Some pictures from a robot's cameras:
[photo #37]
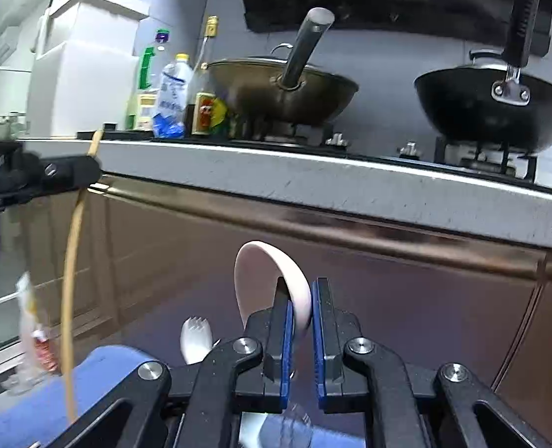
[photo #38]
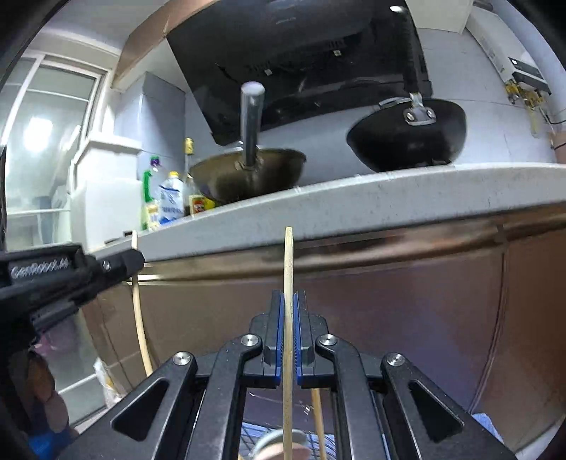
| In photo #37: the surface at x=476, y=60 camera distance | 42 centimetres |
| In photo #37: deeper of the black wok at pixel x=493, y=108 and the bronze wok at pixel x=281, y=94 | the bronze wok |
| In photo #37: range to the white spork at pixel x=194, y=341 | 27 centimetres |
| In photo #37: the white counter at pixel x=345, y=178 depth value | 26 centimetres |
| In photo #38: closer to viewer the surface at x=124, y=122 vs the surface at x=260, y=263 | the surface at x=260, y=263 |
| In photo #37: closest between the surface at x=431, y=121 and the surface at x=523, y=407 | the surface at x=523, y=407 |
